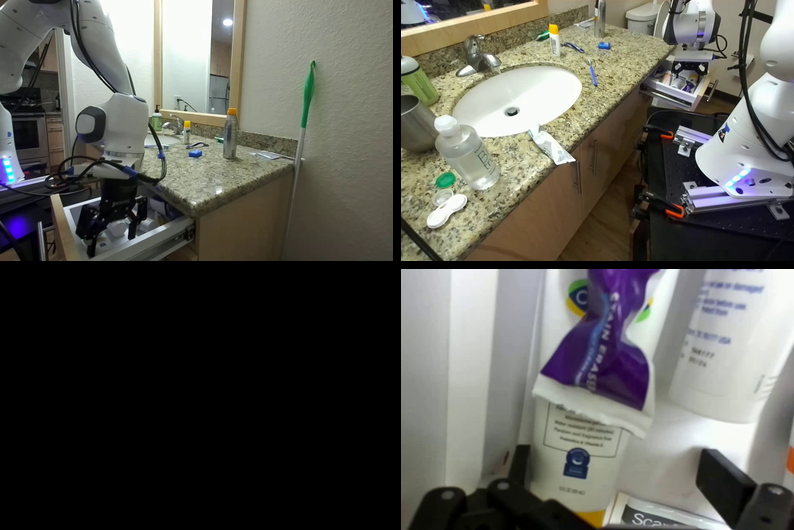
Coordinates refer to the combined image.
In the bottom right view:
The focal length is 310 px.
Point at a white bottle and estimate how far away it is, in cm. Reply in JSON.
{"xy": [733, 349], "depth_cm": 11.1}
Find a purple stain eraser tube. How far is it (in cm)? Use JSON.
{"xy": [607, 353], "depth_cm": 12.1}
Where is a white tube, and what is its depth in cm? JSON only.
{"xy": [581, 458], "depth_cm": 15.0}
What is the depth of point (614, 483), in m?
0.16
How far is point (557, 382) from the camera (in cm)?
13.2
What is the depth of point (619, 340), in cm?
12.0
